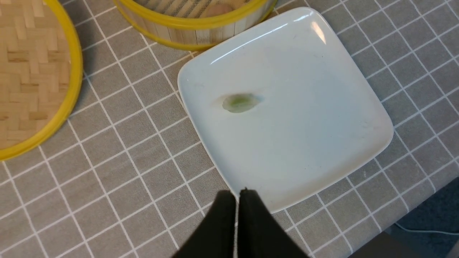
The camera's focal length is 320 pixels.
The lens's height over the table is 0.432 m.
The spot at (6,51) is 0.024 m above the table.
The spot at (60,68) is 0.022 m above the table.
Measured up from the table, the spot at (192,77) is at 0.017 m.
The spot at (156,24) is 0.059 m above the table.
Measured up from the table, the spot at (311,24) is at 0.016 m.
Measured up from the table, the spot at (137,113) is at 0.000 m.
